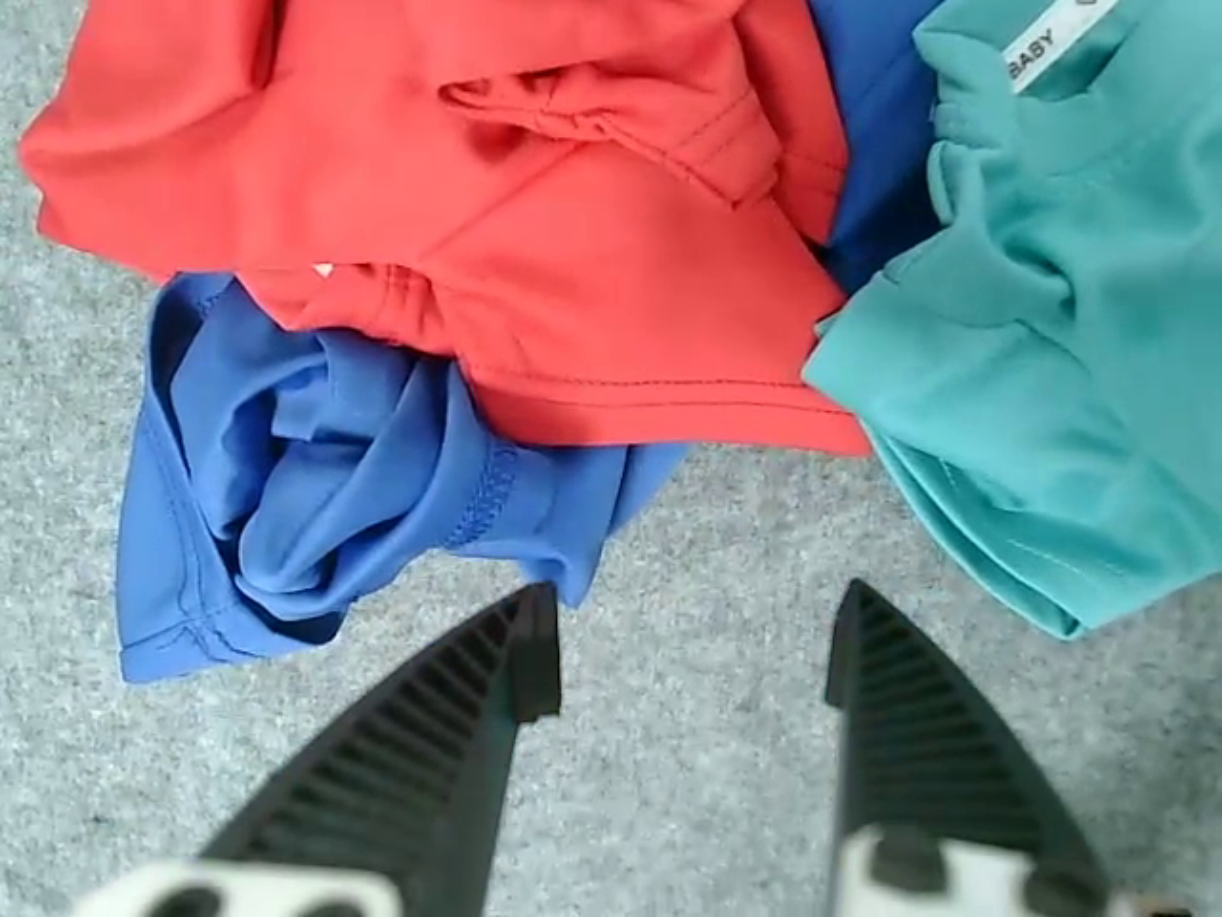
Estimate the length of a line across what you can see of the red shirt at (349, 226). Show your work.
Actual size ≈ 19.8 cm
Edge pixels: (41, 226), (827, 226)
Apparent size = 827 - 41 = 786 px
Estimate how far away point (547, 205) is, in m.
0.183
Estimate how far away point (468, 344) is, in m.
0.190
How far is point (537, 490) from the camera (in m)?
0.183
